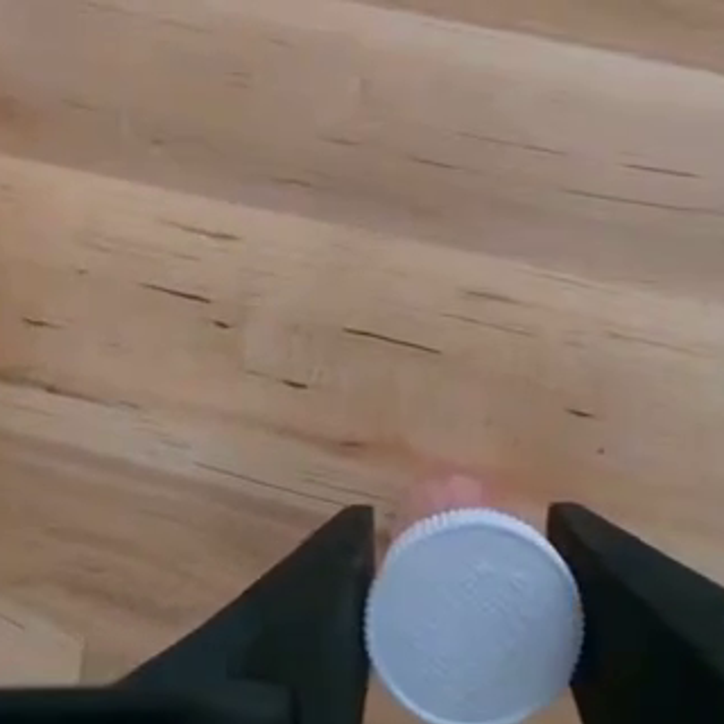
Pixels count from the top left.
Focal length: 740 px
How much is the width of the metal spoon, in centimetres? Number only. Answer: metal spoon not found
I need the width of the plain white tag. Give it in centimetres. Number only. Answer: can't see any plain white tag
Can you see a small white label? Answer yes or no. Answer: no
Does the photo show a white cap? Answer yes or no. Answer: yes
